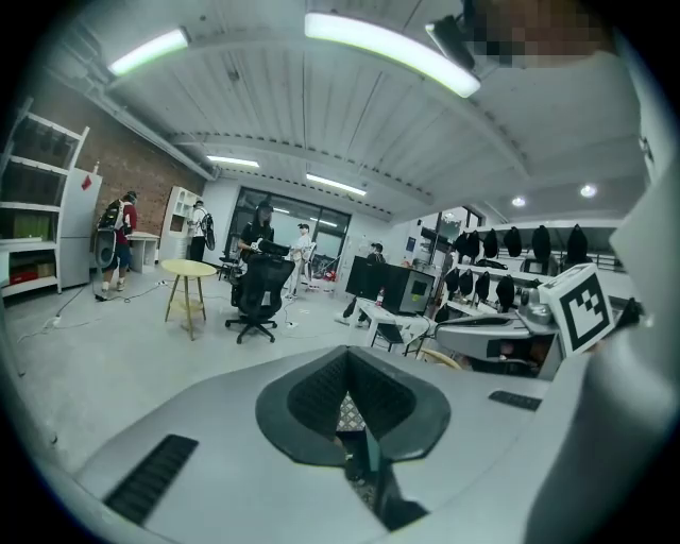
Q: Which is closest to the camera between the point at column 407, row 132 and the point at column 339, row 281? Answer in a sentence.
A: Of the point at column 407, row 132 and the point at column 339, row 281, the shallower in depth is the point at column 407, row 132.
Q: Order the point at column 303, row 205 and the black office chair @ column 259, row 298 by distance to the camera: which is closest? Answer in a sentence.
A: Of the point at column 303, row 205 and the black office chair @ column 259, row 298, nearest the camera position is the black office chair @ column 259, row 298.
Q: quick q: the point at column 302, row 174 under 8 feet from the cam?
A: No.
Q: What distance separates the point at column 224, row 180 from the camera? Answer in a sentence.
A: From where the picture was taken, the point at column 224, row 180 is about 12.4 feet away.
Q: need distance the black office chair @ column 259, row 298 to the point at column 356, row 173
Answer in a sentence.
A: A straight line from the black office chair @ column 259, row 298 to the point at column 356, row 173 would be 8.3 feet long.
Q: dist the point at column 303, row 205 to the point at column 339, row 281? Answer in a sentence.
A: The point at column 303, row 205 and the point at column 339, row 281 are 8.1 feet apart.
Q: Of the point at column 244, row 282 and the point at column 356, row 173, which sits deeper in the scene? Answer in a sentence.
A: Between the point at column 244, row 282 and the point at column 356, row 173, the greater distance from the camera belongs to the point at column 356, row 173.
